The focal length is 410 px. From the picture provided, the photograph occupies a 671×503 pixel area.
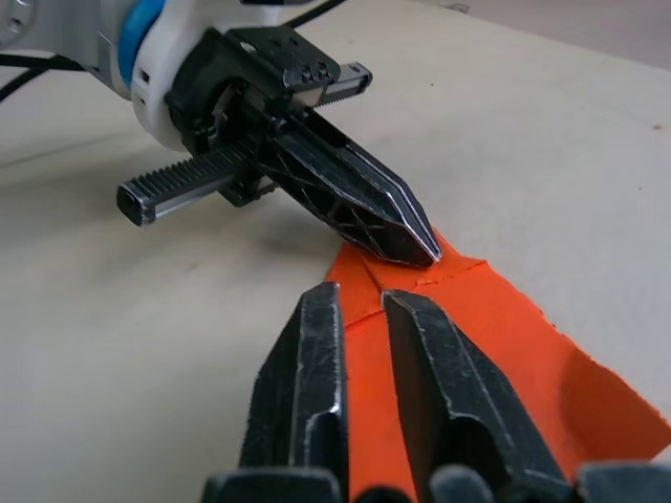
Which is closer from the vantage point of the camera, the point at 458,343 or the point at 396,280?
the point at 458,343

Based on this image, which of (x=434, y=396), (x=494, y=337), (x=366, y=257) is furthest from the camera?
(x=366, y=257)

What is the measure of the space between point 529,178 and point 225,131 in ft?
0.42

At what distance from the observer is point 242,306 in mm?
148

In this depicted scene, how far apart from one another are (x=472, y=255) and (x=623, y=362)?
0.184 ft

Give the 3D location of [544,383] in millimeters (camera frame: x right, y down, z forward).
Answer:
(57, 37, 111)

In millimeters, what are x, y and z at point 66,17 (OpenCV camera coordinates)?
(-96, -82, 144)

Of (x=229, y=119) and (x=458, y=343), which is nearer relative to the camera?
(x=458, y=343)

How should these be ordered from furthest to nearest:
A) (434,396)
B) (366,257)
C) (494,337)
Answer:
(366,257)
(494,337)
(434,396)

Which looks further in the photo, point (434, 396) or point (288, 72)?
point (288, 72)

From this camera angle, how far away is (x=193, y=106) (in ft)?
0.44

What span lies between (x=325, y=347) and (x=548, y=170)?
0.16 meters

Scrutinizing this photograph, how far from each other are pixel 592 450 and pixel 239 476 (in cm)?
9.4

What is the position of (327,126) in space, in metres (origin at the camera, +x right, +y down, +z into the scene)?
(-0.003, -0.043, 0.143)

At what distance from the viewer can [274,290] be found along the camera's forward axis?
153 millimetres

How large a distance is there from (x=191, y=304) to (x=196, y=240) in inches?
1.29

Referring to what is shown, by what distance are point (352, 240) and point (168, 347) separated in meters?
0.07

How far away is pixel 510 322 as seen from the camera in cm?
12.6

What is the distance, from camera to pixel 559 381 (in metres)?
0.11

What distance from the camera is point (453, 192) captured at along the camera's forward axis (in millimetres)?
177

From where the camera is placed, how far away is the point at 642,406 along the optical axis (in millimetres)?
98

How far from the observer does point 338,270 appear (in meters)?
0.15

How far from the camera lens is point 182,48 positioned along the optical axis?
0.14 metres
